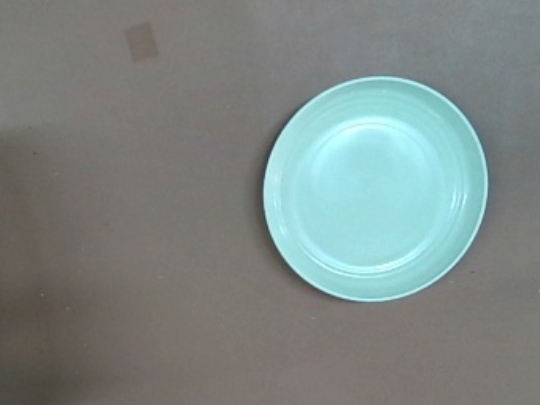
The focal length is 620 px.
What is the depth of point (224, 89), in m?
0.558
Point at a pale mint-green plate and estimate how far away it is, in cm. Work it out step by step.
Position in the image: (377, 173)
Endpoints: (264, 189), (486, 189)
Apparent span = 486 - 264 = 222 px
True span ≈ 20.0 cm
Distance = focal length * true span / apparent span = 620 * 20.0 / 222 = 55.9 cm
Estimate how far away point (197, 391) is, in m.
0.614
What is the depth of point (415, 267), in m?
0.572
